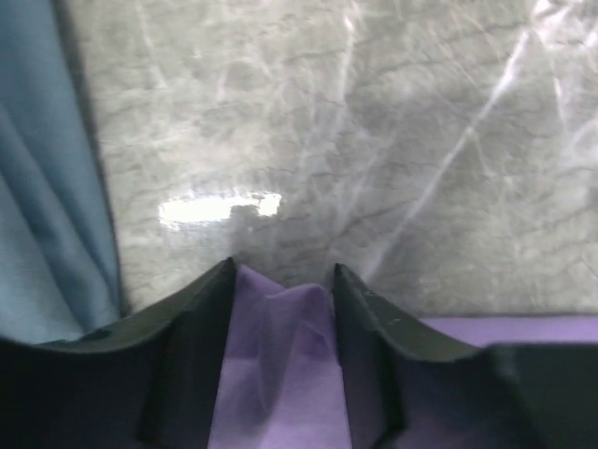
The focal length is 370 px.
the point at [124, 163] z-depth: 14.9 cm.
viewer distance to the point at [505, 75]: 14.4 cm.
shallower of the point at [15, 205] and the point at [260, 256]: The point at [15, 205].
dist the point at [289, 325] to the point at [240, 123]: 8.3 cm.
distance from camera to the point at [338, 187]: 14.9 cm.
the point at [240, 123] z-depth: 14.7 cm.
